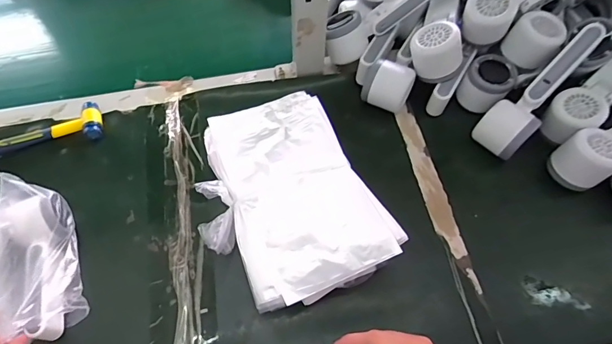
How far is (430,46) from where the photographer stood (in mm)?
510

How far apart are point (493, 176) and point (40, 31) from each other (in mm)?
2140

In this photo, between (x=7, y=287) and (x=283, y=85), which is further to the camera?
(x=283, y=85)

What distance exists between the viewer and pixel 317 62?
0.56m

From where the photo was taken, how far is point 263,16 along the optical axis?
2.482 feet

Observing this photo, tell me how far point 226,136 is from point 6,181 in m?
0.24

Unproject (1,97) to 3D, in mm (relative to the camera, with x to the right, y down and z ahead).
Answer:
(-1554, -380, 1897)

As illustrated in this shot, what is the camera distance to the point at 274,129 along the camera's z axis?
1.562ft

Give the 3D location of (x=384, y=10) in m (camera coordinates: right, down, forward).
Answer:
(0.103, -0.218, 0.567)

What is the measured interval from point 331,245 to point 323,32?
0.28 meters

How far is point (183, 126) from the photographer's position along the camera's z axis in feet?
1.75

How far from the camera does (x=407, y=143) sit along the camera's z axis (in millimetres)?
547

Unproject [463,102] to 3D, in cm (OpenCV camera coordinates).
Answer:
(20.9, -9.2, 56.3)

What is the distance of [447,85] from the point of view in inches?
21.02

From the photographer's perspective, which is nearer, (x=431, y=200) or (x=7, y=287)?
(x=7, y=287)

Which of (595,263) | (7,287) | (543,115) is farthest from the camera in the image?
(543,115)

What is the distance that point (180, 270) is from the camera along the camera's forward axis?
17.44 inches

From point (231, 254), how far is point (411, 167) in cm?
25.7

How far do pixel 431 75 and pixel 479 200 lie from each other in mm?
168

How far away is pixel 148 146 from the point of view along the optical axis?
53.3cm

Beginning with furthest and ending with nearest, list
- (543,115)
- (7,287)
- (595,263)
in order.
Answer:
(543,115) > (595,263) > (7,287)

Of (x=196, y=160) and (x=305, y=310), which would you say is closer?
(x=305, y=310)

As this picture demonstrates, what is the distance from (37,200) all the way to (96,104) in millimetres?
186
